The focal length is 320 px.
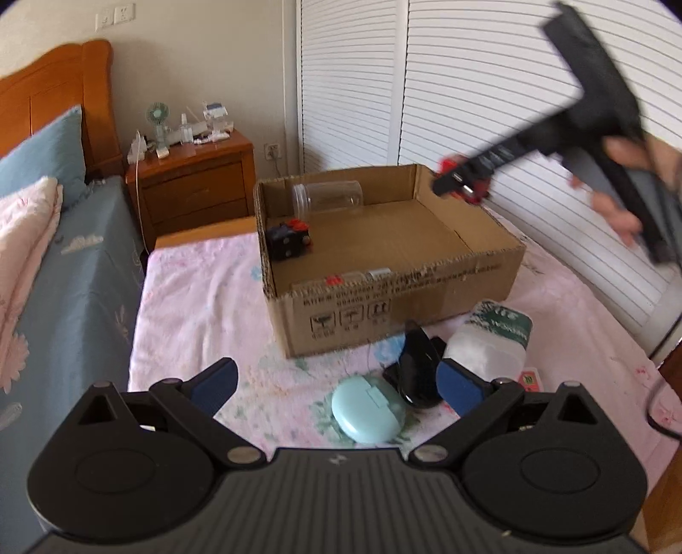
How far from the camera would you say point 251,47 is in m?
1.099

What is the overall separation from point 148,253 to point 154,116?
0.543 meters

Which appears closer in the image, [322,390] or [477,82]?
[322,390]

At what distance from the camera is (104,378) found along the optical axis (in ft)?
1.312

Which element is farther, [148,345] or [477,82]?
[477,82]

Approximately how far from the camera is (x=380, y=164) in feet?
3.160

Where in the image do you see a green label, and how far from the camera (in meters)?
[512,324], 0.241 meters

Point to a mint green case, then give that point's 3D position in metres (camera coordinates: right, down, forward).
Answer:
(368, 408), at (0.024, 0.090, 0.221)

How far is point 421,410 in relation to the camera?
240mm

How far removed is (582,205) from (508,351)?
0.424 m

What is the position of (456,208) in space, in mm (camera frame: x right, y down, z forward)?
(158, -102, 391)

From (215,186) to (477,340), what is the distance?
107.9cm

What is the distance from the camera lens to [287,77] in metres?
1.259

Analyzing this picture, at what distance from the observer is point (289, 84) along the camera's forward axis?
1285mm

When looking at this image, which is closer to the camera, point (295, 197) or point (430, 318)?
point (430, 318)

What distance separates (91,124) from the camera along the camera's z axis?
806mm

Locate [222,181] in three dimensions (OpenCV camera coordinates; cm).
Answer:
(-41.7, -38.1, 106.1)

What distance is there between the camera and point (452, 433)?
0.066m

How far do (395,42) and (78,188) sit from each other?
3.545 feet
